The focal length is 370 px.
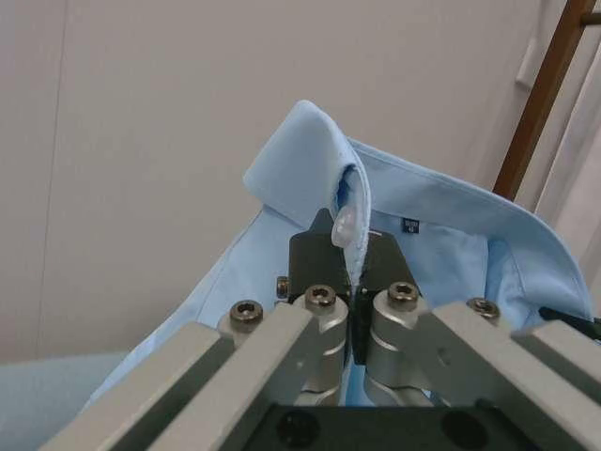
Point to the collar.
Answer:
(320, 169)

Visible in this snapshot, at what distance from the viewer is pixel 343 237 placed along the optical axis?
15.4 centimetres

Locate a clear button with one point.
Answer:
(344,225)
